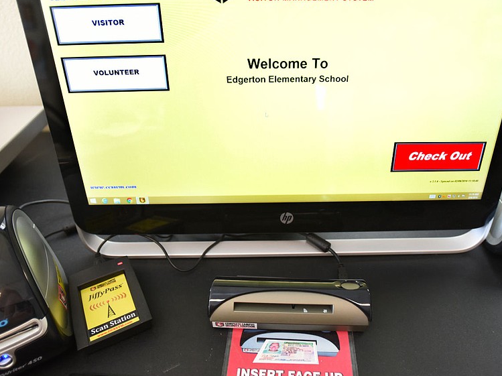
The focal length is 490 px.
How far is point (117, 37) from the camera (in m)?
0.489
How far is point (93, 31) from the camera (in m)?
0.485
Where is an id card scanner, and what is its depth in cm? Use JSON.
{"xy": [290, 303], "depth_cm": 54.6}
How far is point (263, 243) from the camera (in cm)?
65.4
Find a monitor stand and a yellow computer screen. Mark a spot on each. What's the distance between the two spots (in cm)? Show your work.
Monitor stand: at (294, 242), depth: about 65.4 cm
Yellow computer screen: at (283, 63), depth: about 51.1 cm
Difference across the image: about 20.6 cm
Depth difference = 65.4 - 51.1 = 14.3 cm
Straight-line distance = sqrt(difference across the image^2 + depth difference^2) = sqrt(20.6^2 + 14.3^2) = 25.1 cm
